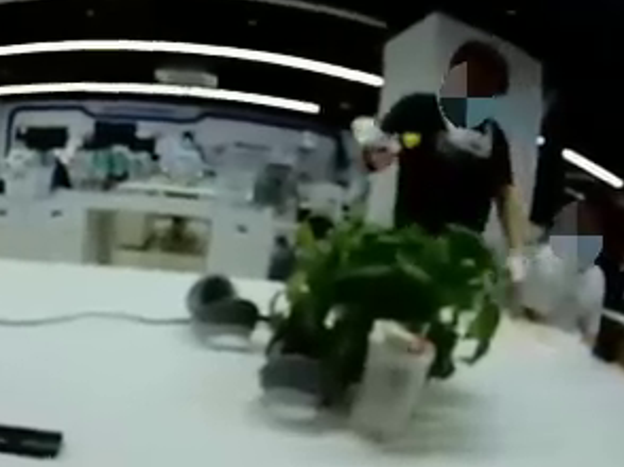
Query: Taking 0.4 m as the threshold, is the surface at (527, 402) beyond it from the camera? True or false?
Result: True
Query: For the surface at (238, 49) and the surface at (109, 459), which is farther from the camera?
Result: surface at (238, 49)
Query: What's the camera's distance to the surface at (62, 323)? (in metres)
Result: 0.7
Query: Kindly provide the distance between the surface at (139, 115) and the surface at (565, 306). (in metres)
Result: 4.2
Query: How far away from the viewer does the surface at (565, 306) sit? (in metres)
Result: 1.5
